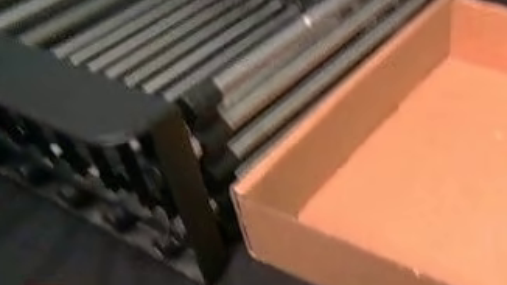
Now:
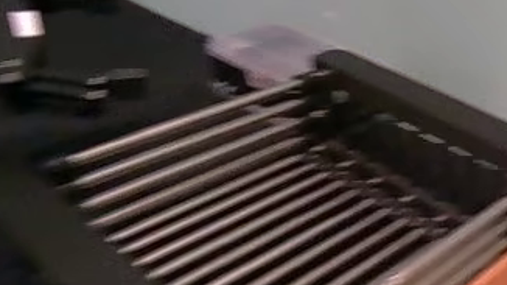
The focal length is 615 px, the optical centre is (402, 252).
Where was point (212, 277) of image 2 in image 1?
hidden
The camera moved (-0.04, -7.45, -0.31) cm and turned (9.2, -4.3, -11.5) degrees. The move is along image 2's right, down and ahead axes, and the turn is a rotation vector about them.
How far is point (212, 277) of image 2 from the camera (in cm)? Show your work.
Match in image 1: hidden, so can't triangulate
Depth by eye ≈ 38.0 cm
